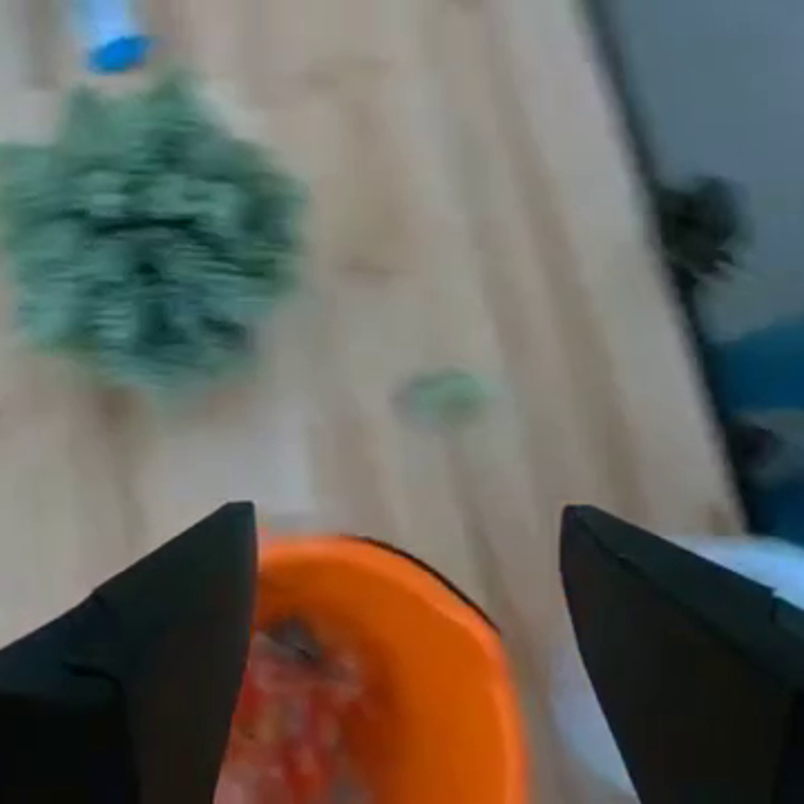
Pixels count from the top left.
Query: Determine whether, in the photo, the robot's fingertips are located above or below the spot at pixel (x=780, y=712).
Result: In the photo, the robot's fingertips are above the spot at pixel (x=780, y=712).
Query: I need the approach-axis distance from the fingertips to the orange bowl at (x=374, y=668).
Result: 7.6 in in the pointing direction.
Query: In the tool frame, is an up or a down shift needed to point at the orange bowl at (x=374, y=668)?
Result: Move down.
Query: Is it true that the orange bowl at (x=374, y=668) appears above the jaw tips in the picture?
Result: No.
